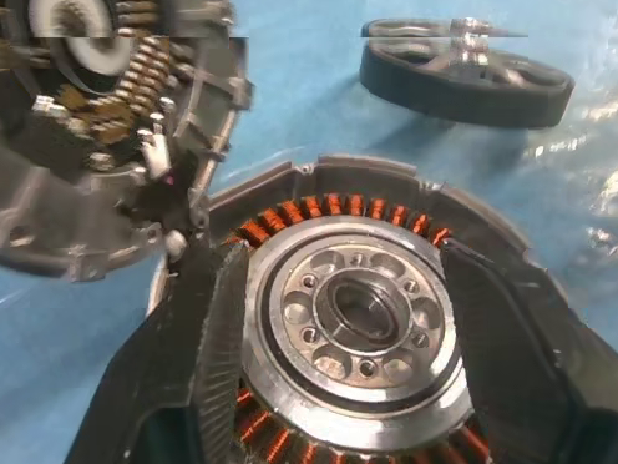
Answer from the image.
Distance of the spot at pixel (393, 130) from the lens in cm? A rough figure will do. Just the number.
21
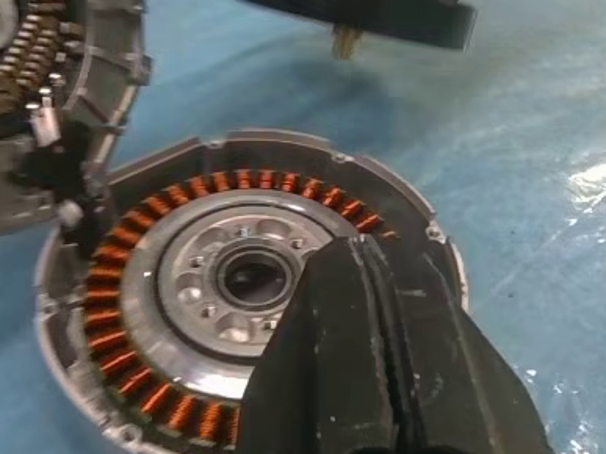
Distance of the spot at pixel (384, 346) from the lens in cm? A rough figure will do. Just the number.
7
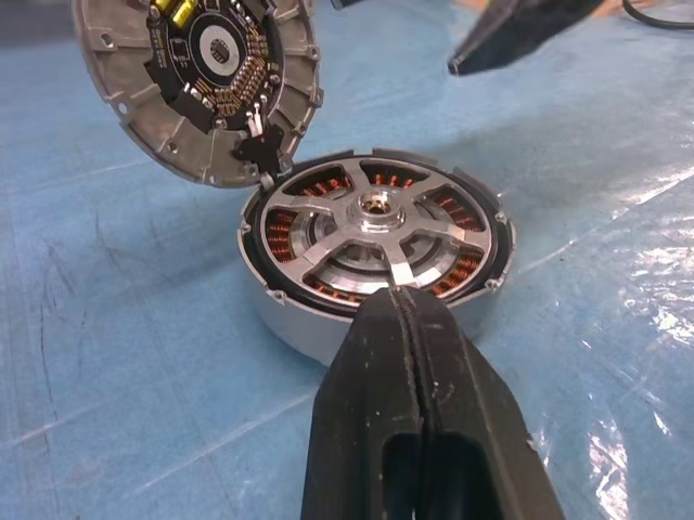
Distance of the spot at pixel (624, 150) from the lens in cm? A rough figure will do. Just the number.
26
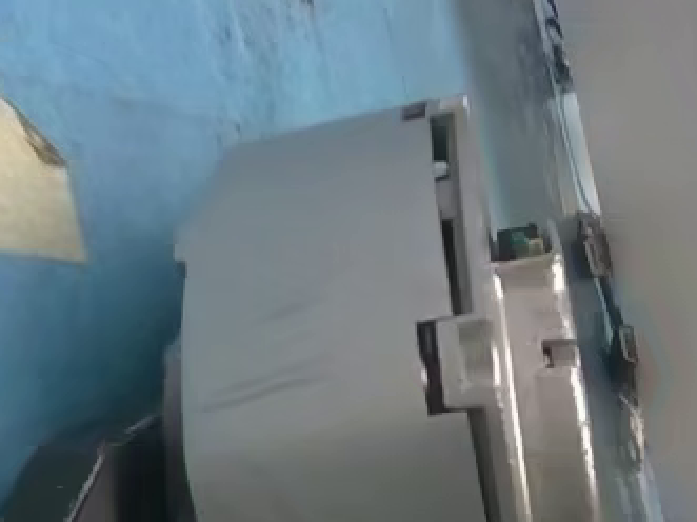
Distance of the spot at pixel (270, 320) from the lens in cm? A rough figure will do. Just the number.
8
